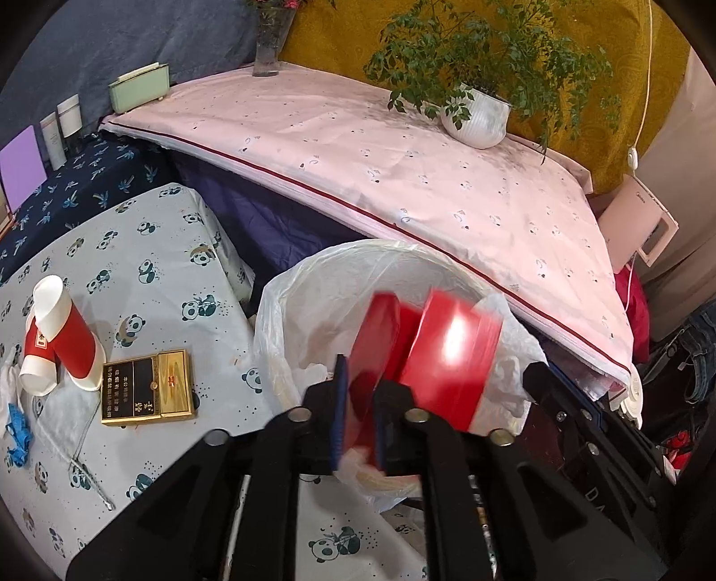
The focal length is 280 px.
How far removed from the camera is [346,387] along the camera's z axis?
95 millimetres

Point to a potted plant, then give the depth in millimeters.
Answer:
(477,116), 456 millimeters

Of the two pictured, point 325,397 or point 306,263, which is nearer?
point 325,397

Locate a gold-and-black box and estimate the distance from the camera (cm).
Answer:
[148,387], 15.8 cm

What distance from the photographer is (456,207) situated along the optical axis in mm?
335

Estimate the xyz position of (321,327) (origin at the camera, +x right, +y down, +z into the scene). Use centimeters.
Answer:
(-5.0, 4.9, 35.6)

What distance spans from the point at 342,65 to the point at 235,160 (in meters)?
0.77

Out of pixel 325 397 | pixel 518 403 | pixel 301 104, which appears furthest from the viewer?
pixel 301 104

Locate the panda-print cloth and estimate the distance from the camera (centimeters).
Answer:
[148,277], 22.6 centimeters

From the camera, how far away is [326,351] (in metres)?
0.40

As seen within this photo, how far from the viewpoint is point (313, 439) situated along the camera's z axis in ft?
0.23

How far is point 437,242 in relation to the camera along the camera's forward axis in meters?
0.29

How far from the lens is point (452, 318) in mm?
116

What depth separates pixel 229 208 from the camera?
634 millimetres

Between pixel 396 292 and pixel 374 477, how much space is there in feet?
0.75

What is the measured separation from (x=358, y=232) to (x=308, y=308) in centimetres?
10.7

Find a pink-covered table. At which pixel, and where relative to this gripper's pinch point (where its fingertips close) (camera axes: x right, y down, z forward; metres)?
[403, 179], offset (0.061, -0.186, 0.220)

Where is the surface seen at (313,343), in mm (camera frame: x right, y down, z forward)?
(-61, 72, 366)

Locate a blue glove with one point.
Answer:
[18,431]

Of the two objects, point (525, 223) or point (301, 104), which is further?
point (301, 104)

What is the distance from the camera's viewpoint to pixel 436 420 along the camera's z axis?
0.239 feet

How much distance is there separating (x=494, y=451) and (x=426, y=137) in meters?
0.57

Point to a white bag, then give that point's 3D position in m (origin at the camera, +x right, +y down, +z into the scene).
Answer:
[287,313], at (-0.060, 0.020, 0.226)
